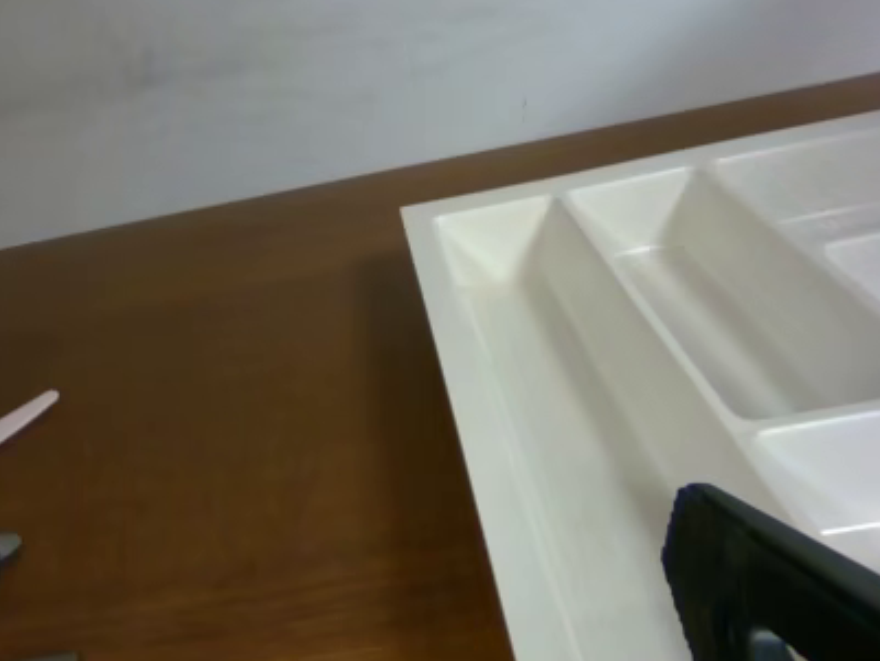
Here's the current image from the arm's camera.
What's the sideways correction so the jaws line up with the white plastic five-compartment cutlery tray at (707, 308) in millimetres? Roughly is fine. Answer: Right by 196 mm
Estimate how much forward motion is left before the fingertips draw level with the white plastic five-compartment cutlery tray at (707, 308). Answer in millimetres. Roughly is fine. Answer: 258 mm
